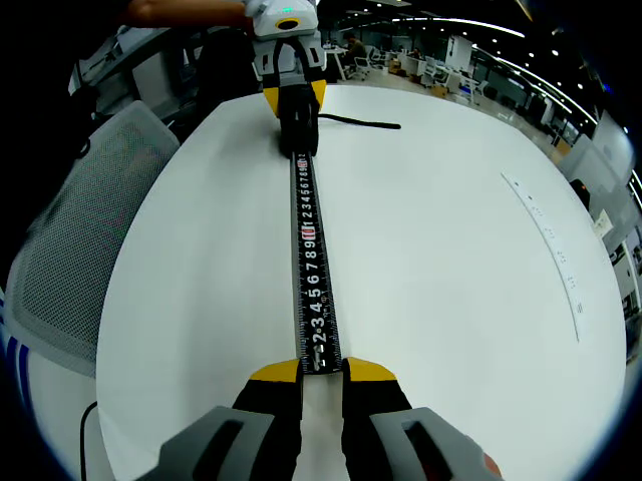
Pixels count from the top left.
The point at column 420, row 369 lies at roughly 12.2 cm from the camera.
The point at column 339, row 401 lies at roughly 11.2 cm from the camera.
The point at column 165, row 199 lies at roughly 21.7 cm from the camera.
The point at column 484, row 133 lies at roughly 34.6 cm from the camera.
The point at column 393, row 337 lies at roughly 13.5 cm from the camera.
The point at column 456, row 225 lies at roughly 18.6 cm from the camera.
